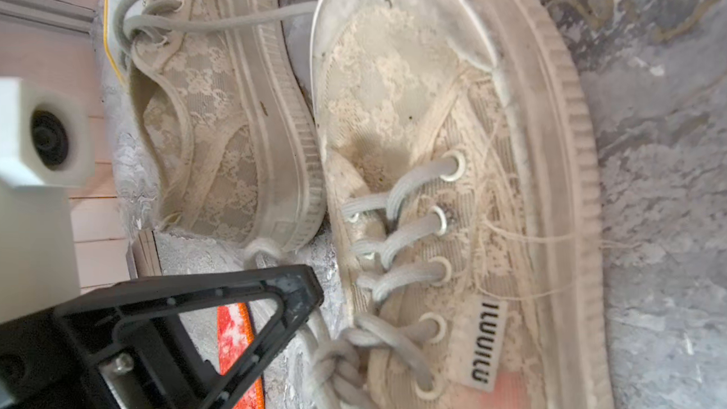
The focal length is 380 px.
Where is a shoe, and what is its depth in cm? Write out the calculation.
Position in the image: (222, 113)
Opposite edges: (129, 93), (296, 82)
Span in the image = √((296 - 129)² + (93 - 82)²) = 167 px
Physical span ≈ 9.6 cm
Distance from the camera = focal length × physical span / span in the image = 380 × 9.6 / 167 = 21.8 cm
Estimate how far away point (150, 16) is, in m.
0.196
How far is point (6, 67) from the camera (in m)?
0.542
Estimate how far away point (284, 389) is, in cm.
30.6
